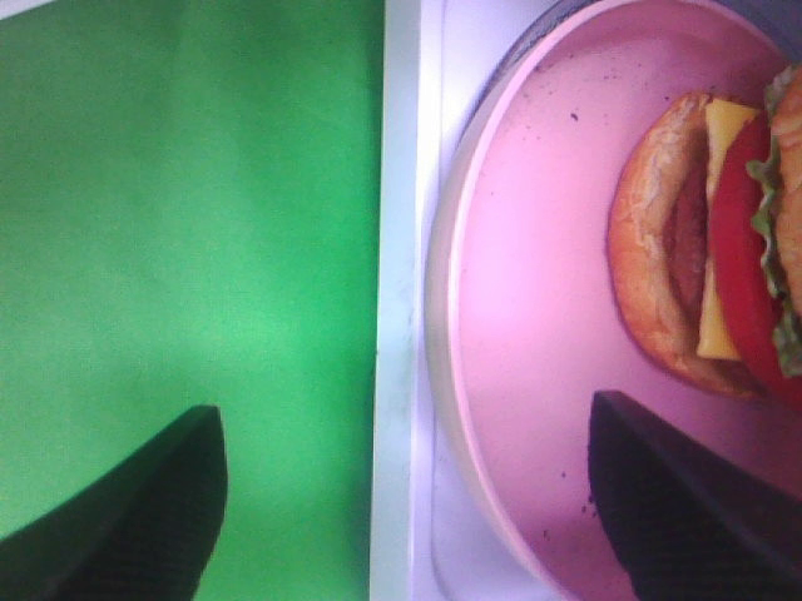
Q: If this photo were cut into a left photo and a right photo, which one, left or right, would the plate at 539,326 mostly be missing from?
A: left
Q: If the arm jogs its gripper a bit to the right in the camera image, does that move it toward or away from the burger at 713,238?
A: toward
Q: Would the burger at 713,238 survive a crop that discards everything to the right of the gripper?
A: no
